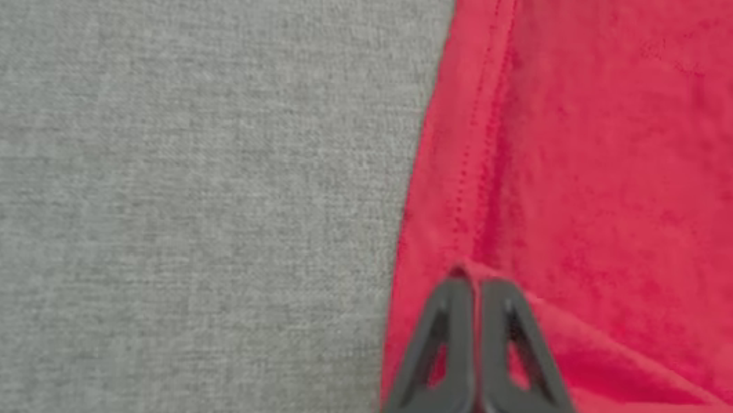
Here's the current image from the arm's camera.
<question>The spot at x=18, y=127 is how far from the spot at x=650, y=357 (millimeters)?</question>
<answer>I'd say 140 millimeters.</answer>
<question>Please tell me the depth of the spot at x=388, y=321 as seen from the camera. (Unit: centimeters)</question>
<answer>Roughly 13.6 centimeters from the viewpoint.</answer>
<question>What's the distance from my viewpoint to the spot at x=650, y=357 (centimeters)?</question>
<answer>It's 12.8 centimeters away.</answer>
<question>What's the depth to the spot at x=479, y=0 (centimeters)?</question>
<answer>18.4 centimeters from the camera.</answer>
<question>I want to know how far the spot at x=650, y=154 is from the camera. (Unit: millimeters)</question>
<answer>It's roughly 148 millimeters from the lens.</answer>
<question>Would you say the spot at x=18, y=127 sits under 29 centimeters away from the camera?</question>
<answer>yes</answer>
